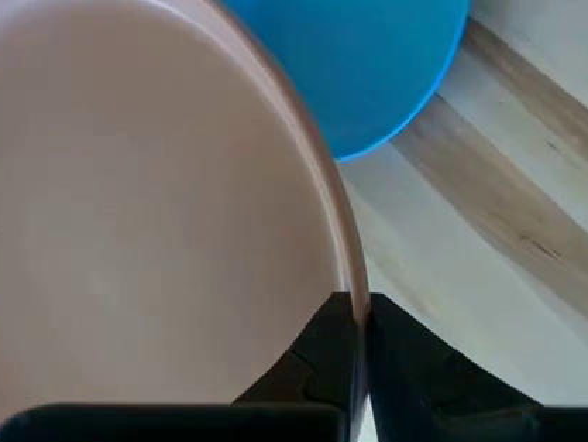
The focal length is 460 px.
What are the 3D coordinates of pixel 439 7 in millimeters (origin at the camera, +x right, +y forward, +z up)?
(81, 253, 119)

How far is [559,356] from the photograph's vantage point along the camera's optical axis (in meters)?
0.246

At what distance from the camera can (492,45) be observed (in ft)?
0.815

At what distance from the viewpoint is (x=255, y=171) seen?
118mm

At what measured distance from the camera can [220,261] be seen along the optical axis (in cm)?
12.8

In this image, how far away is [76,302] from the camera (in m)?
0.154

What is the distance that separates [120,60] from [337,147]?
0.188 metres

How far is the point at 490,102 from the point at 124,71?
202mm

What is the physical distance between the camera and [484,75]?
254mm

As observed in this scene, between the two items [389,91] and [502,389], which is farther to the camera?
[389,91]

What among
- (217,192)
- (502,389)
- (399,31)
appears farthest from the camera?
(399,31)

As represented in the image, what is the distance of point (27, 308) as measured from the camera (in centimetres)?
16.2

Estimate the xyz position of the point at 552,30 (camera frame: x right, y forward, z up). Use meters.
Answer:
(0.132, 0.227, 0.097)

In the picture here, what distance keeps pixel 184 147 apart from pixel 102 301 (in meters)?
0.060

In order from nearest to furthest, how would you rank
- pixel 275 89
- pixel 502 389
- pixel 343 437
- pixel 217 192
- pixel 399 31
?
pixel 343 437 → pixel 502 389 → pixel 275 89 → pixel 217 192 → pixel 399 31

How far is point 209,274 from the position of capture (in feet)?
0.427

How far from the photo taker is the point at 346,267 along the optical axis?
99mm

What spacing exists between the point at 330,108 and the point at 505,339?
0.189 m

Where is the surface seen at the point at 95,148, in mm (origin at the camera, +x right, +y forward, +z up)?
(-59, 140, 21)

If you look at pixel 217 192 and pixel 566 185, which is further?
pixel 566 185

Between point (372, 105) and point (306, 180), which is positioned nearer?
point (306, 180)

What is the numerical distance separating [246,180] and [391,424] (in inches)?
2.71

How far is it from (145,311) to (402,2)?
0.781 ft
